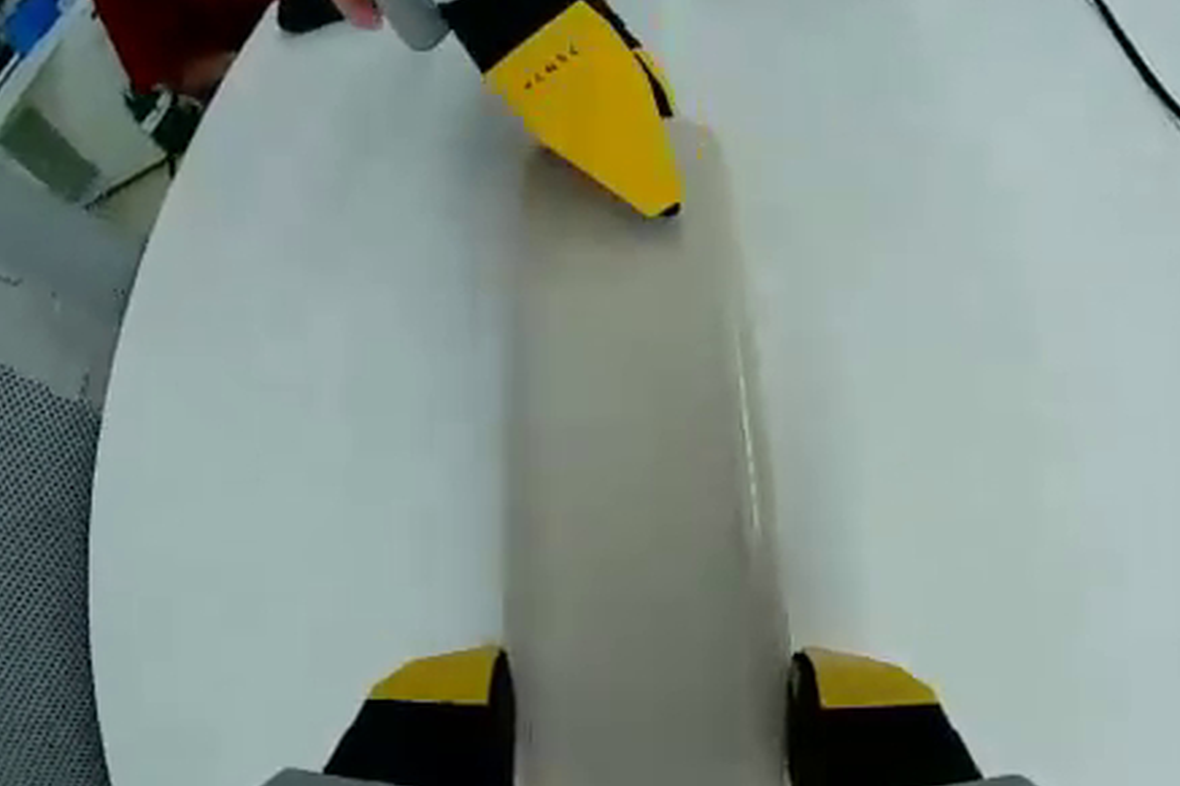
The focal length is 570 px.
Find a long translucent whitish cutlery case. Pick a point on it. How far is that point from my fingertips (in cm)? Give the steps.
Where the fingertips would meet: at (683, 639), depth ≈ 12.8 cm
Long translucent whitish cutlery case: at (641, 584), depth ≈ 11.1 cm
Ahead = object depth - fingertip depth = 11.1 - 12.8 = -1.7 cm
Right of the fingertips ≈ -1.0 cm
Down from the fingertips ≈ -1.9 cm
Total distance = sqrt(ahead^2 + right^2 + down^2) = sqrt((-1.7)^2 + (-1.0)^2 + (-1.9)^2) = 2.7 cm
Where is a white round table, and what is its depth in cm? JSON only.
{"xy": [1016, 365], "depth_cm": 14.4}
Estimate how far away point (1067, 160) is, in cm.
16.7
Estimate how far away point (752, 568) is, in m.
0.111
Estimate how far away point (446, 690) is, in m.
0.089
